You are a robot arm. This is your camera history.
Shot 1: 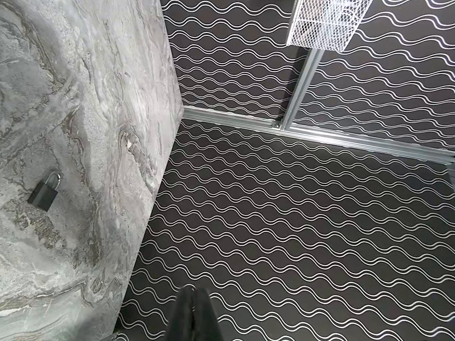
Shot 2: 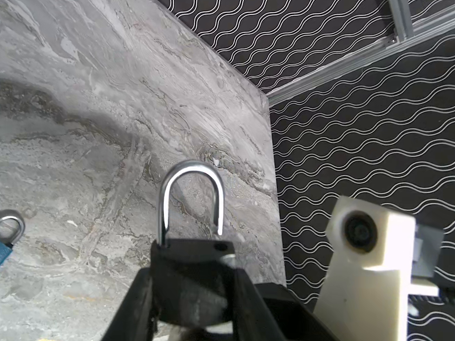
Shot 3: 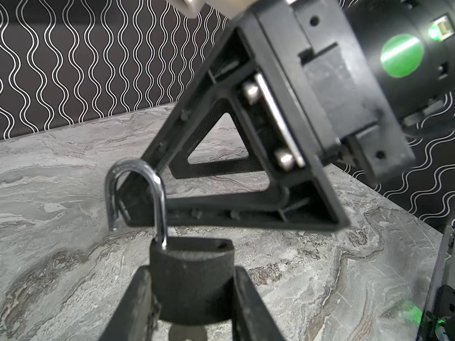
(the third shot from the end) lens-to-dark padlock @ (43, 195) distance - 28 centimeters.
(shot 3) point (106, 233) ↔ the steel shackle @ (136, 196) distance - 33 centimeters.
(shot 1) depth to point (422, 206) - 81 centimeters.
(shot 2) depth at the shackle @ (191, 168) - 9 centimeters.
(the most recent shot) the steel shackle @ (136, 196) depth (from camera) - 9 centimeters.
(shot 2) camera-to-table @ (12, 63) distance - 25 centimeters.
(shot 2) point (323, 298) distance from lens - 17 centimeters.
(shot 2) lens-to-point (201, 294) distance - 9 centimeters.
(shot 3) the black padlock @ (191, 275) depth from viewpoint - 8 centimeters.
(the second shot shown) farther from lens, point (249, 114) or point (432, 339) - Point (249, 114).
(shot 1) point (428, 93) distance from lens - 71 centimeters.
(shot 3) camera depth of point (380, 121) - 8 centimeters.
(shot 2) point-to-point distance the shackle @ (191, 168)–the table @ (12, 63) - 34 centimeters.
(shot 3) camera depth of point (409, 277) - 48 centimeters.
